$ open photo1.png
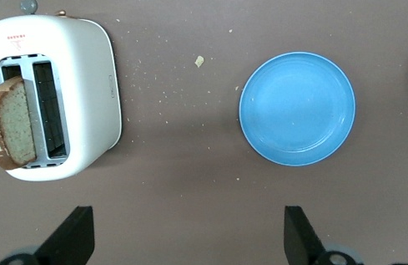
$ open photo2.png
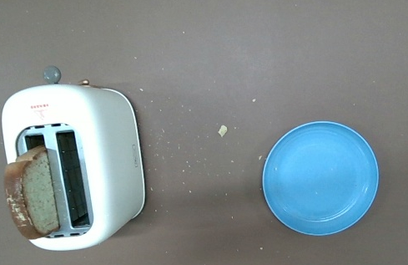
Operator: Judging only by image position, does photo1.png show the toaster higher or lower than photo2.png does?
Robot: higher
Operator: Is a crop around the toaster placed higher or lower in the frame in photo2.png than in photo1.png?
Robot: lower
